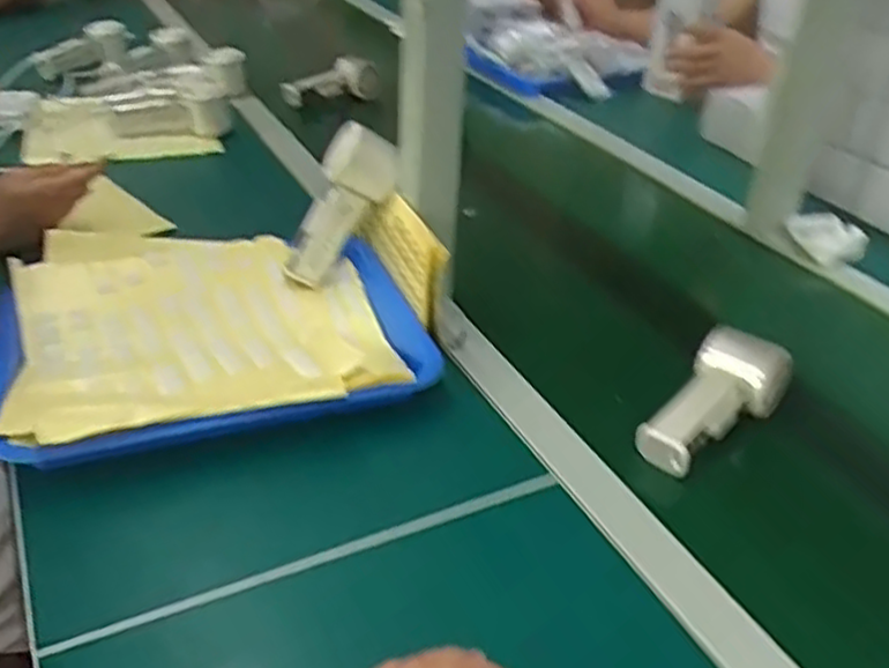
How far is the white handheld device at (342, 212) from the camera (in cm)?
78.2
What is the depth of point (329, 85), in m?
1.286
